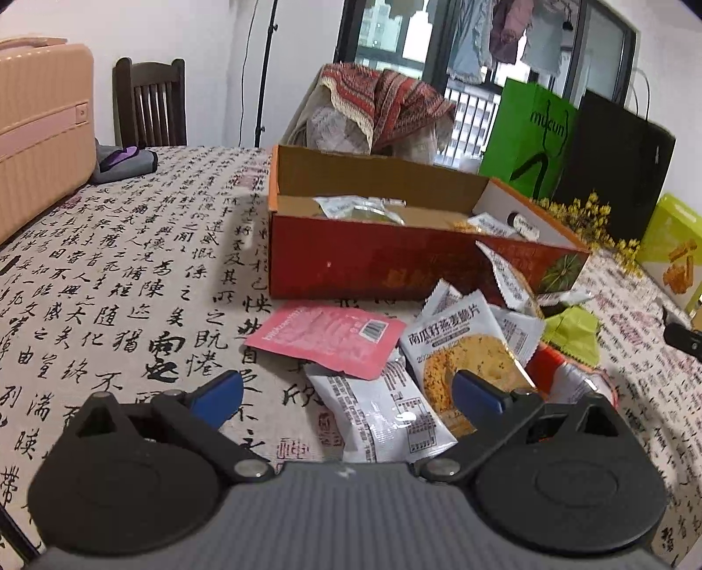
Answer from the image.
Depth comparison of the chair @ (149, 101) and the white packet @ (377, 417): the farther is the chair.
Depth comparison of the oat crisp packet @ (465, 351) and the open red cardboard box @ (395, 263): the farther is the open red cardboard box.
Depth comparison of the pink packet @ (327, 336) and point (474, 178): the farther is point (474, 178).
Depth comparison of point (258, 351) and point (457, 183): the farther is point (457, 183).
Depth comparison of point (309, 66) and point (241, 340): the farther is point (309, 66).
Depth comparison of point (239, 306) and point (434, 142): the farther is point (434, 142).
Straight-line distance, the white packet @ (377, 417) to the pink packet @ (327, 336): 6.6 cm.
